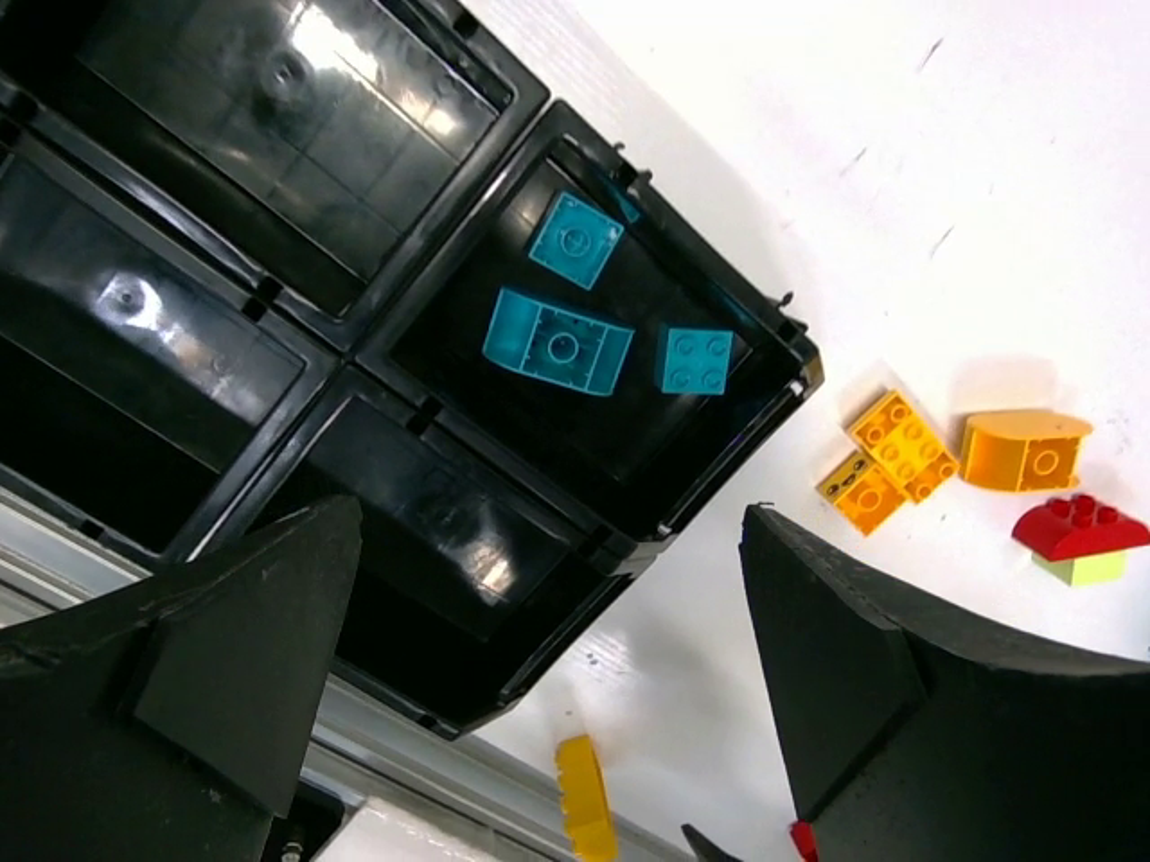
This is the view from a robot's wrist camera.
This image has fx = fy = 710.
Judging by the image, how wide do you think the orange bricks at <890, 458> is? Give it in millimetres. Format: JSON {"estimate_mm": 63}
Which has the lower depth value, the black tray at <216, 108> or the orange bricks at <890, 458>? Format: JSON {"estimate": "black tray"}
